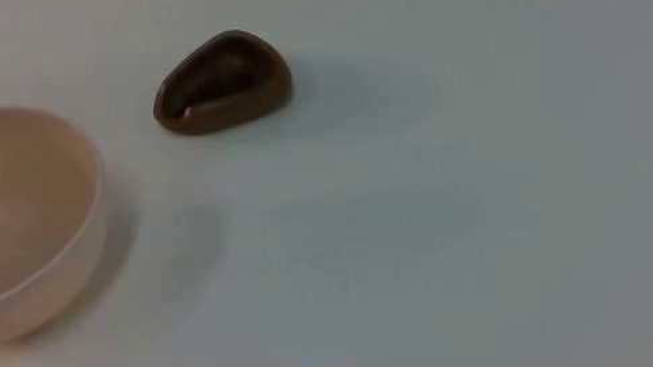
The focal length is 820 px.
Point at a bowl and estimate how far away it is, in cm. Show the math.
Location: (10, 225)
Opposite edges: (31, 110), (31, 331)
Apparent size = 331 - 110 = 221 px
Real size ~ 13.0 cm
Distance = focal length * real size / apparent size = 820 * 13.0 / 221 = 48.2 cm
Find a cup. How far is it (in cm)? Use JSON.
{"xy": [224, 83], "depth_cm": 55.6}
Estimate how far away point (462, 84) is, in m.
0.575
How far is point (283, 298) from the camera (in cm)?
46.6
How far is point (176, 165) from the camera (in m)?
0.539
